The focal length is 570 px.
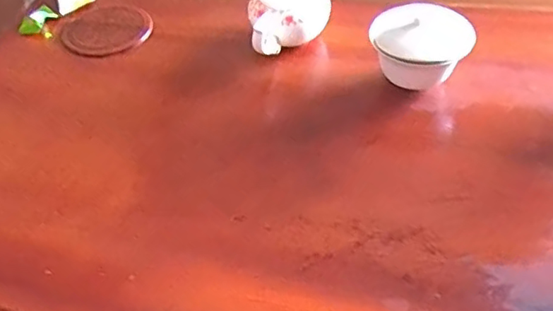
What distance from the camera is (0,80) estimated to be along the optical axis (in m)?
0.51

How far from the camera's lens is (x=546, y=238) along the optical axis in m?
0.41

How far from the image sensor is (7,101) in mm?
494

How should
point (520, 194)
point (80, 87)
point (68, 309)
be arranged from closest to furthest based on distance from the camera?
point (68, 309), point (520, 194), point (80, 87)

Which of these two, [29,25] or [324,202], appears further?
[29,25]

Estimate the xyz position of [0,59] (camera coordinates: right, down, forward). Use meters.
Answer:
(-0.278, -0.098, 0.550)

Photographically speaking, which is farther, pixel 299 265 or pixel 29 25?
pixel 29 25

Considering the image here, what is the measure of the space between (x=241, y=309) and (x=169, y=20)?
36.0 cm

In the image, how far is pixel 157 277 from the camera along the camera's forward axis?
1.258ft

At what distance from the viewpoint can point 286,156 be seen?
1.566 feet

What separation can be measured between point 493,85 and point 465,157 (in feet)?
0.30

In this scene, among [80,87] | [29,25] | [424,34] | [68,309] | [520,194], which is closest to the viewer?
[68,309]

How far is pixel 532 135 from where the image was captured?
48.0cm

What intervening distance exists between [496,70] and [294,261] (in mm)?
270

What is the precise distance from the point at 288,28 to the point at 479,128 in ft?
0.61

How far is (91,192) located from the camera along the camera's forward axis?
1.480ft

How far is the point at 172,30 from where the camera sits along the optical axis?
1.971ft

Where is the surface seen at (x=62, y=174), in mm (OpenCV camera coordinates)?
(-178, 16, 459)

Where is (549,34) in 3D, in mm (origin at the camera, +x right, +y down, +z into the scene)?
(250, -111, 553)

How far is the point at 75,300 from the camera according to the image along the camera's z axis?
0.37m

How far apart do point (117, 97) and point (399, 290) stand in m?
0.31

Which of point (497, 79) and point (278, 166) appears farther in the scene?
point (497, 79)

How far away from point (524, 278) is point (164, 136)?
29.8 cm
